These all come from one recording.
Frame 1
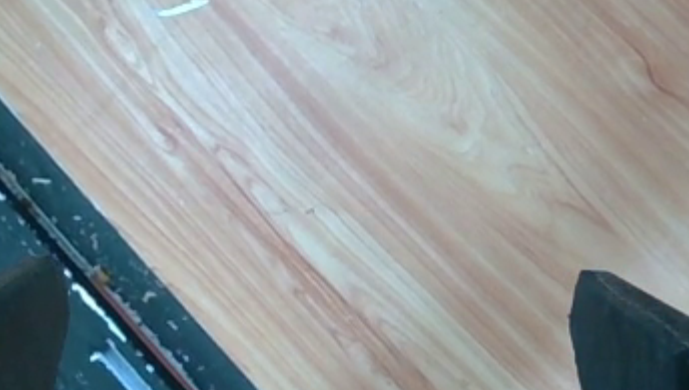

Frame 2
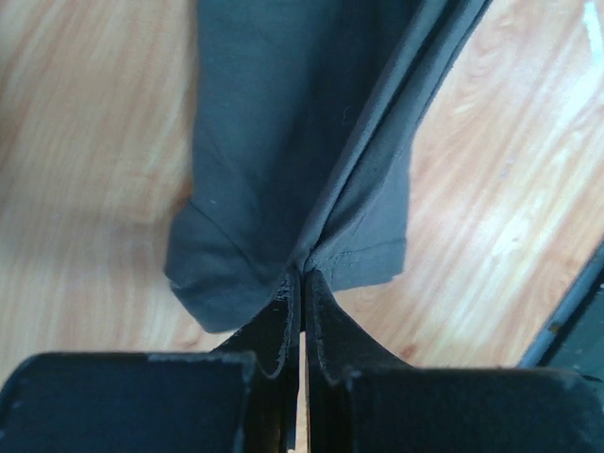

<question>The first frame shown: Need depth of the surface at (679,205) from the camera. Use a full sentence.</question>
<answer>The surface at (679,205) sits 38.6 centimeters from the camera.</answer>
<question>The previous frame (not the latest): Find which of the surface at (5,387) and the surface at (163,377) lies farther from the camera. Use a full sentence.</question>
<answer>Of the surface at (5,387) and the surface at (163,377), the one sitting further away is the surface at (163,377).</answer>
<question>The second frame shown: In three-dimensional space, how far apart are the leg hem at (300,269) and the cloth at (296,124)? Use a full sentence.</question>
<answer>Taking depth into account, the leg hem at (300,269) and the cloth at (296,124) are 6.9 centimeters apart.</answer>
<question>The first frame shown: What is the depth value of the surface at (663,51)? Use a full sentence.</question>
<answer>The range from the camera to the surface at (663,51) is 38.2 centimeters.</answer>
